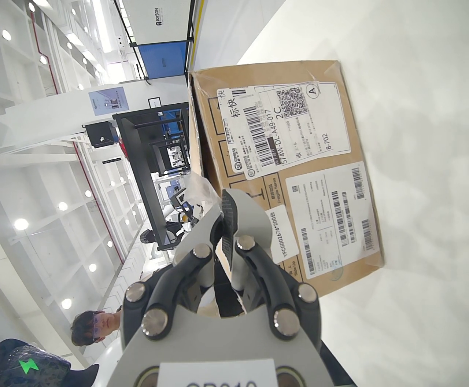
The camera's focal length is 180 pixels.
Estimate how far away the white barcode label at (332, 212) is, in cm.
18.6
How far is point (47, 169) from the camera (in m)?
3.775
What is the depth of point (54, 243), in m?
3.513
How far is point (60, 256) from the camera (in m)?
3.571
